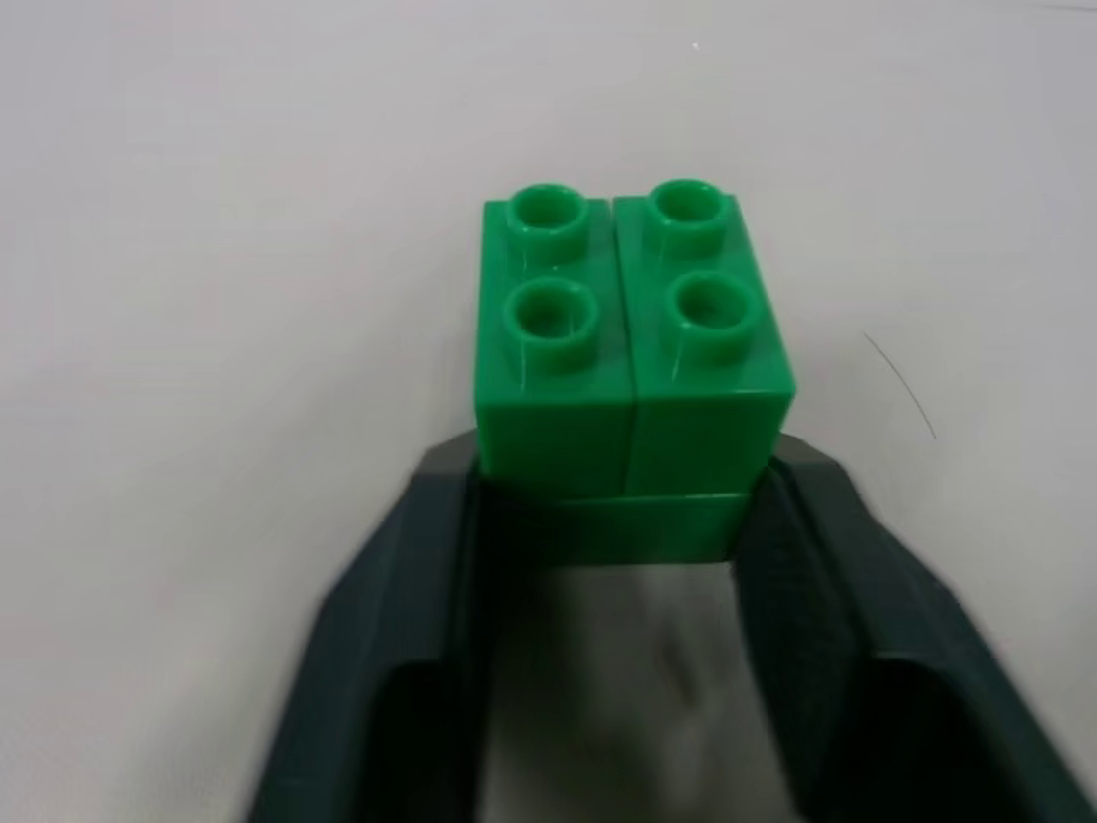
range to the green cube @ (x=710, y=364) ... 0.07 m
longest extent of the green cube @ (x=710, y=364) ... 0.04 m
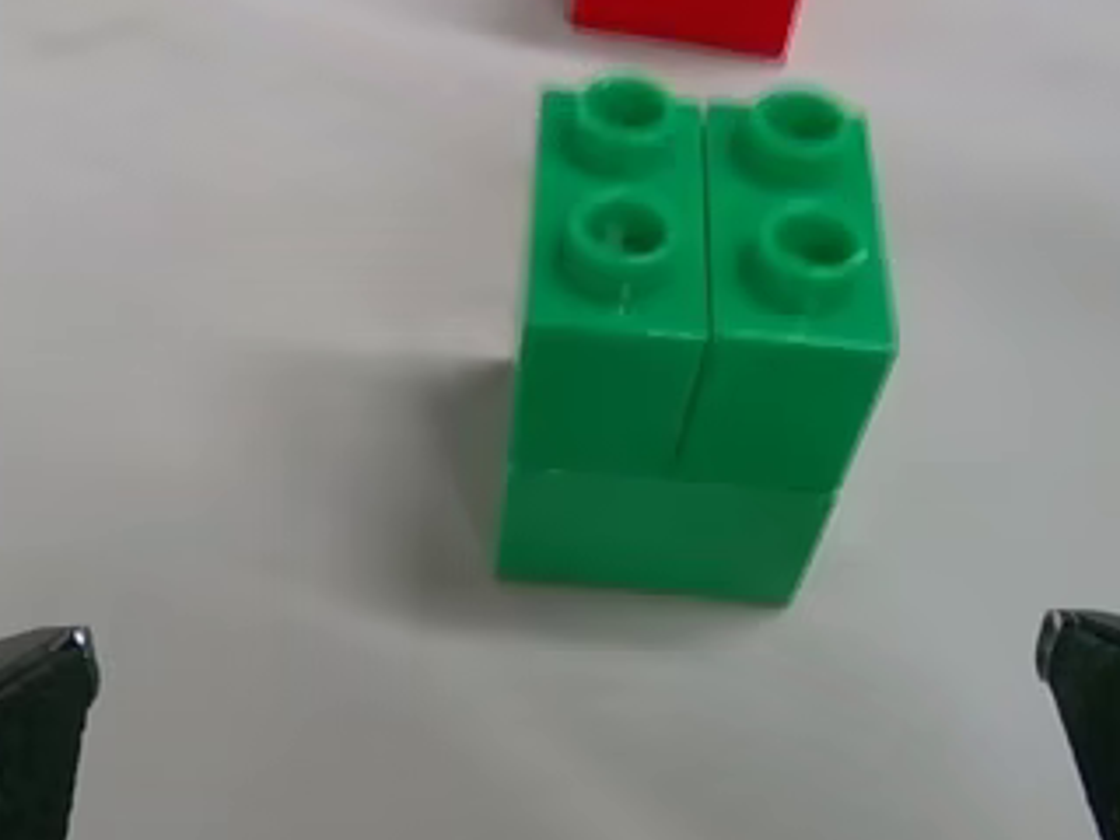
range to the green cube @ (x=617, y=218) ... 0.12 m
